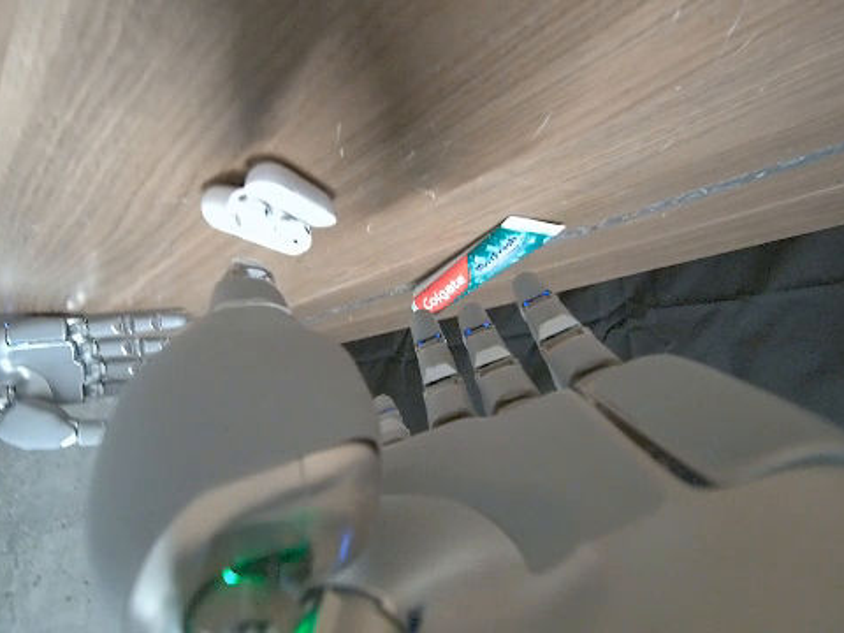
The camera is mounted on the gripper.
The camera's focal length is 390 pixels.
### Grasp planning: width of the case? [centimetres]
~4.7 cm

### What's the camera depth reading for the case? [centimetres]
~20.4 cm

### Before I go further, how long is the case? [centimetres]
~6.7 cm

